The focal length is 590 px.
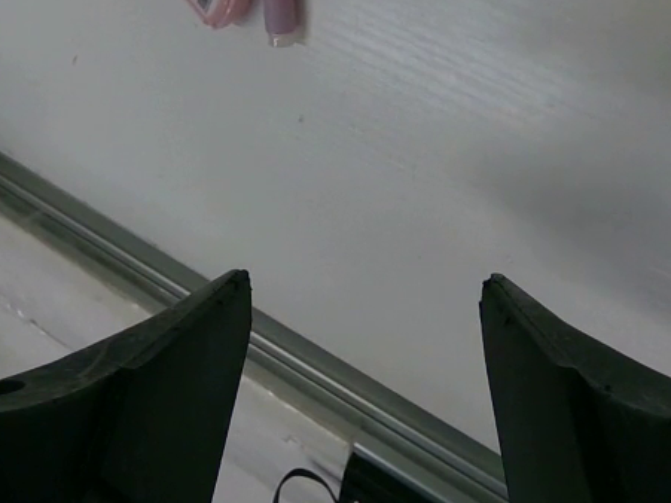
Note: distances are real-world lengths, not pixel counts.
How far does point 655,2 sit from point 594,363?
0.11m

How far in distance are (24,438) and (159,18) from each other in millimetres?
232

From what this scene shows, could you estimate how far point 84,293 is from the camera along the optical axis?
18.01 inches

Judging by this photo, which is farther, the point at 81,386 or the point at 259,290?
the point at 259,290

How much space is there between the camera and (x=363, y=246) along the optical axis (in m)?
0.26

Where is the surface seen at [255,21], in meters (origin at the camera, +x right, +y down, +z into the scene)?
(-0.031, -0.090, 0.226)

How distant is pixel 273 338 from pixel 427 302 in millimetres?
129

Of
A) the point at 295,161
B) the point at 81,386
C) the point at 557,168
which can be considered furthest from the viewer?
the point at 295,161

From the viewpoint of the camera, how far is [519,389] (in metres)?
0.10

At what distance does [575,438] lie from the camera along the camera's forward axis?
0.07 metres

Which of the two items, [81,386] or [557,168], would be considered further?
[557,168]

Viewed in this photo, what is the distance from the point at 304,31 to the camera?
21.5 cm

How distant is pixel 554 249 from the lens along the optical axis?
0.21m

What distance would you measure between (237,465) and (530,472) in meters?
0.43

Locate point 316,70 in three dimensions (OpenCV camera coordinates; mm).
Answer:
(-7, -70, 222)

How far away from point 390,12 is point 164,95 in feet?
0.45

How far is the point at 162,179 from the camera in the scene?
324 mm

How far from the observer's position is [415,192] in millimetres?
228

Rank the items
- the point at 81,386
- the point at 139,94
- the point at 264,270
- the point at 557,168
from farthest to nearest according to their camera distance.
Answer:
the point at 264,270, the point at 139,94, the point at 557,168, the point at 81,386

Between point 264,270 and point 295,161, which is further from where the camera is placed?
point 264,270

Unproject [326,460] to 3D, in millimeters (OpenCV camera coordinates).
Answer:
(-5, 134, 387)

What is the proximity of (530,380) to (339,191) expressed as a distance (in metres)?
0.17

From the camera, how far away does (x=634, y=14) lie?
0.486 feet
